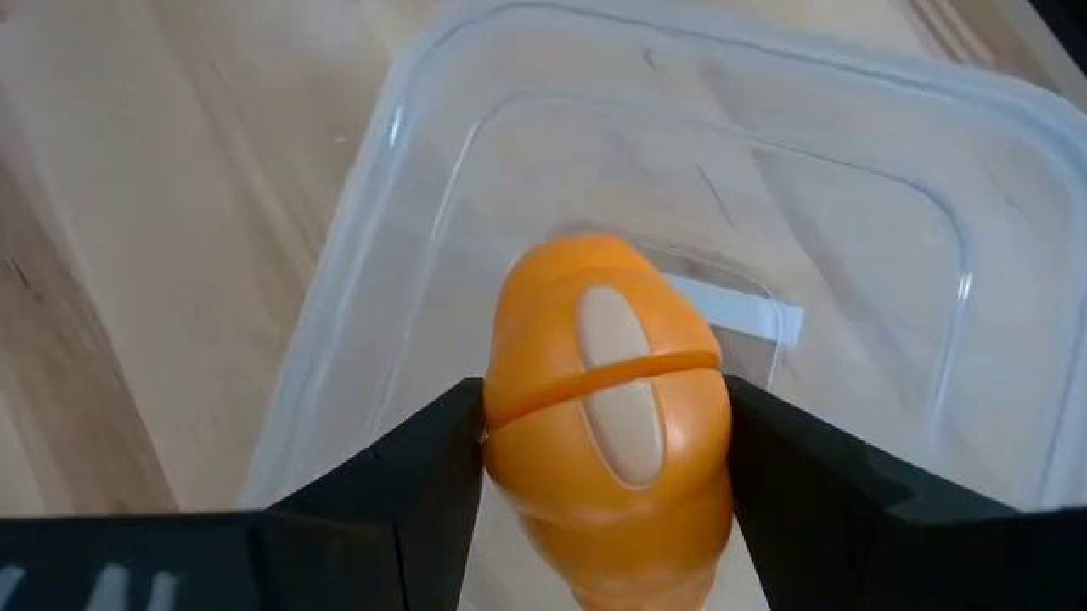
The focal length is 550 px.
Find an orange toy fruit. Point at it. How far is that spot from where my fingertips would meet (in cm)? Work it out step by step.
Where the fingertips would meet: pixel (607, 401), depth ≈ 10.9 cm
Orange toy fruit: pixel (605, 397), depth ≈ 7.9 cm
Forward = object depth - fingertip depth = 7.9 - 10.9 = -3.0 cm
Right of the fingertips ≈ -0.3 cm
Down from the fingertips ≈ -0.5 cm
Distance = sqrt(forward^2 + right^2 + down^2) = sqrt((-3.0)^2 + (-0.3)^2 + (-0.5)^2) = 3.1 cm
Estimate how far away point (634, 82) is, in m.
0.180
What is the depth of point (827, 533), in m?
0.068
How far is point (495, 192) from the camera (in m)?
0.181
